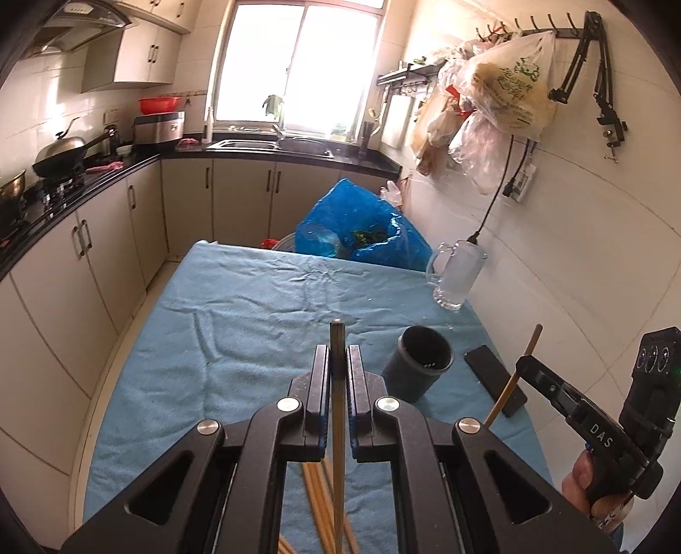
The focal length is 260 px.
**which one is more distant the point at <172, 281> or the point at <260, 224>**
I think the point at <260, 224>.

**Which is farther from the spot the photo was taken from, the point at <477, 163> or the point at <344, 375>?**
The farther one is the point at <477, 163>.

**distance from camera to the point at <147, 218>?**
That's 117.7 centimeters.

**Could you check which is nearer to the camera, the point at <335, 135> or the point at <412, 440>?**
It's the point at <412, 440>.

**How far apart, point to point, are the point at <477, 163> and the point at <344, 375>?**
Just about 77.6 centimeters.

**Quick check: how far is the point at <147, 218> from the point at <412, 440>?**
It comes to 163.4 centimeters.

